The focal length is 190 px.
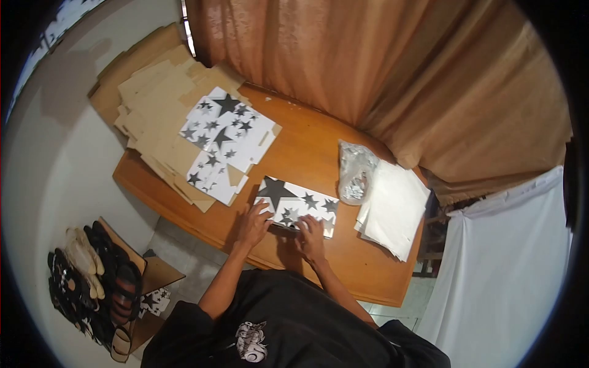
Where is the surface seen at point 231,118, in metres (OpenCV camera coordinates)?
(-0.244, -0.280, 0.734)

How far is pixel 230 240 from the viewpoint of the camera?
627mm

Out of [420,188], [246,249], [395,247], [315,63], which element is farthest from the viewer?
[420,188]

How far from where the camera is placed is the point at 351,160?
777mm

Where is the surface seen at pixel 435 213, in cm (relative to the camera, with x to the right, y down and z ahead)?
(142.7, 27.9, 142.7)

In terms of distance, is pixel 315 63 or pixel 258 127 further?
pixel 258 127

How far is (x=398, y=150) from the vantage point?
765mm

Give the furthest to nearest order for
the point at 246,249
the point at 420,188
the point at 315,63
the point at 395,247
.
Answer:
the point at 420,188 → the point at 395,247 → the point at 315,63 → the point at 246,249

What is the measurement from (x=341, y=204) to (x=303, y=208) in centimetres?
21.0

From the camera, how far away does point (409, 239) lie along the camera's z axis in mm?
713

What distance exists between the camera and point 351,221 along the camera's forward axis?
28.93 inches

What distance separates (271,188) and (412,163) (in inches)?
29.09

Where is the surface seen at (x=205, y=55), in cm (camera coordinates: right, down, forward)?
(-44.8, -69.7, 76.6)

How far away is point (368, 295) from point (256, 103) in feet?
3.221

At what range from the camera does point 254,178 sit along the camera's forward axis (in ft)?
2.410

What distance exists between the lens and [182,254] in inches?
47.03

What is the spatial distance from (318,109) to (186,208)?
0.744 meters

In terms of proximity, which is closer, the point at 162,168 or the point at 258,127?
the point at 162,168

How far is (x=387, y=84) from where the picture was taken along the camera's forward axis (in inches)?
22.71

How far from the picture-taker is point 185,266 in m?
1.170

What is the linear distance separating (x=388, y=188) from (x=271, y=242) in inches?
22.25

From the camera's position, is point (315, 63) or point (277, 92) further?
point (277, 92)

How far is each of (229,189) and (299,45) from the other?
0.592 metres
